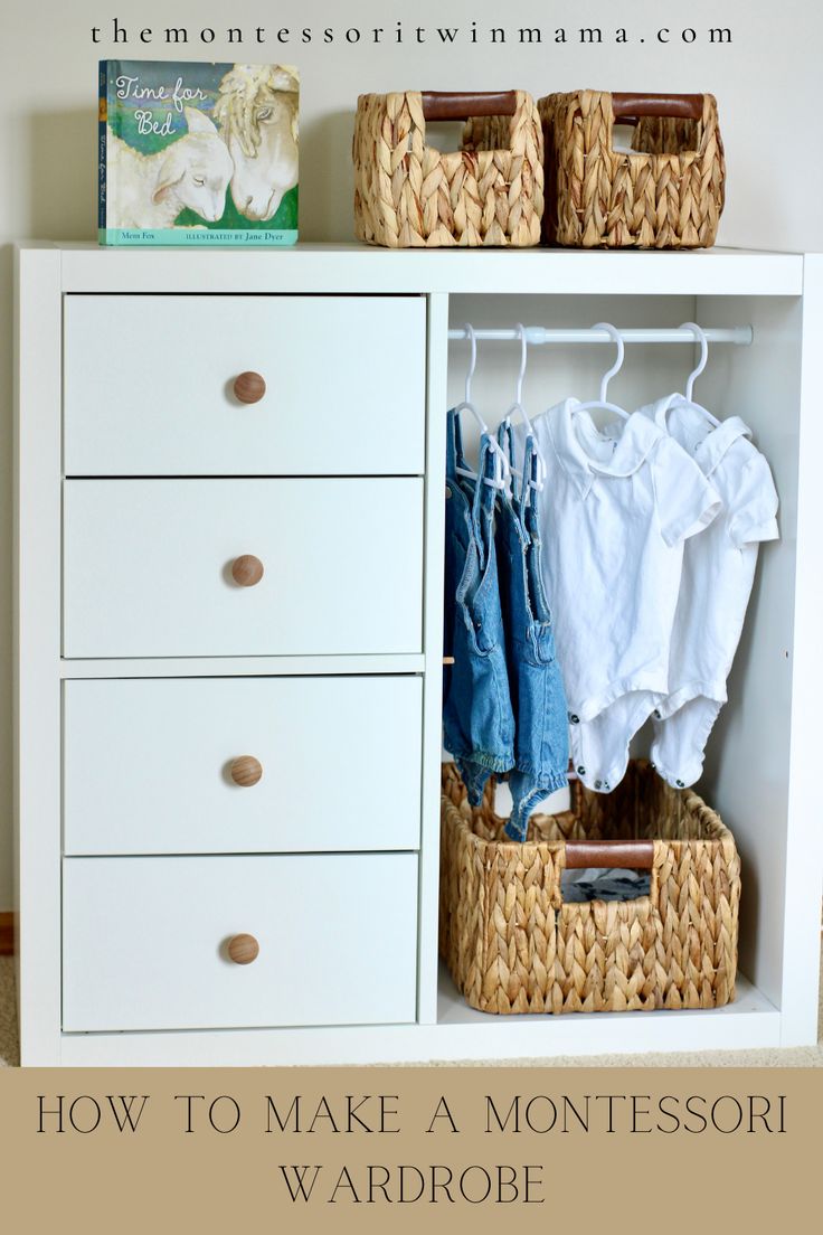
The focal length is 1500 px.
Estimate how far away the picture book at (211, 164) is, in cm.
197.1
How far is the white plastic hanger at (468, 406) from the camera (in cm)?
204.1
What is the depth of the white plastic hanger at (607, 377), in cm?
211.4
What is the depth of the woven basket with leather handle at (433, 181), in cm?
202.1
